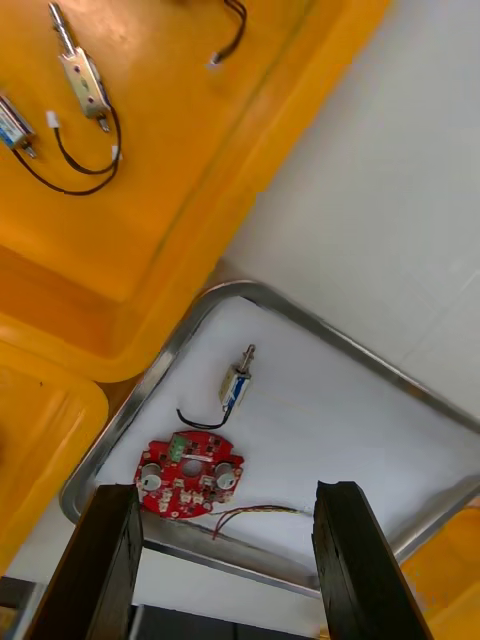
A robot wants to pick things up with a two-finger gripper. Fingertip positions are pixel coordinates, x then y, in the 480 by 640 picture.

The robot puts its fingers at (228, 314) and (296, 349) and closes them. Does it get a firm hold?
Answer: No

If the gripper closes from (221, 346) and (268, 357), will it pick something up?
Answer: No

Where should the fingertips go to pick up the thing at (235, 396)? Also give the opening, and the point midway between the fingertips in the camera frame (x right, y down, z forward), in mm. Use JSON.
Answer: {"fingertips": [[209, 382], [253, 391]], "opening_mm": 38, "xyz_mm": [1, 61, 314]}

